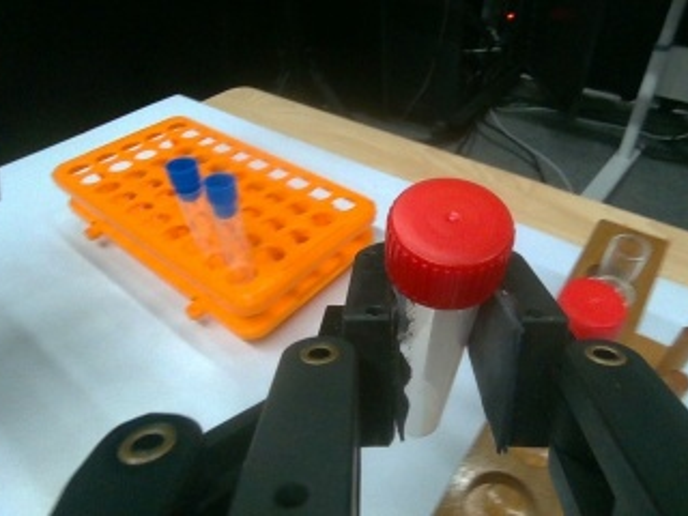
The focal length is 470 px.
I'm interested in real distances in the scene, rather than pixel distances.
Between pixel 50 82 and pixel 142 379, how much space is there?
3.217 ft

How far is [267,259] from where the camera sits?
0.30 metres

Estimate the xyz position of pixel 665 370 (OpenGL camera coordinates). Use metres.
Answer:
(0.149, -0.052, -0.202)

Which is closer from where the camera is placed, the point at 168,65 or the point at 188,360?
the point at 188,360

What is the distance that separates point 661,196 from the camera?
1.38 m

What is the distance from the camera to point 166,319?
0.33 metres

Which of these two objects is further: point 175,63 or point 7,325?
point 175,63

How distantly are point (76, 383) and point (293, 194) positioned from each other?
17.9 centimetres

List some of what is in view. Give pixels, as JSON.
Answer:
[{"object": "red-capped tube", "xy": [446, 312]}]

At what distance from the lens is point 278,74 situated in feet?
5.30

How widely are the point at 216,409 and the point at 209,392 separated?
0.044 ft

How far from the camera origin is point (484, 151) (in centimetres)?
166.1

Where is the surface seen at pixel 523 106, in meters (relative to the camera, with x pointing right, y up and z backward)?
(0.760, 0.642, -1.907)

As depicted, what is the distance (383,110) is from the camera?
5.469ft

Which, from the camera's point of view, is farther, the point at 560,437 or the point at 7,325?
the point at 7,325

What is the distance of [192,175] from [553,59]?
68.48 inches

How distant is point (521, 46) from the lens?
184.7 centimetres

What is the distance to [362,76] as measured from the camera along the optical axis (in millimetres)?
1619
